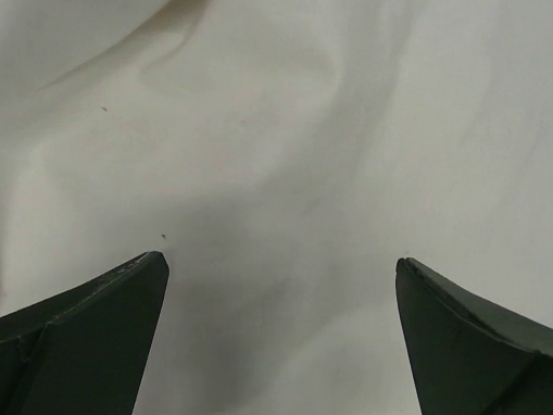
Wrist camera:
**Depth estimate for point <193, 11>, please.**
201 millimeters

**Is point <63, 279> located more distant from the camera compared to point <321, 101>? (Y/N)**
N

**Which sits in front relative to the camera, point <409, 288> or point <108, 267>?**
point <409, 288>

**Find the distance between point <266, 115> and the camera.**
206 millimeters

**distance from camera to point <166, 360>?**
191 millimeters

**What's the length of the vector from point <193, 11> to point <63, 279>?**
134 millimeters

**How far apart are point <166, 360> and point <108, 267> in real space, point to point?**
49 millimeters

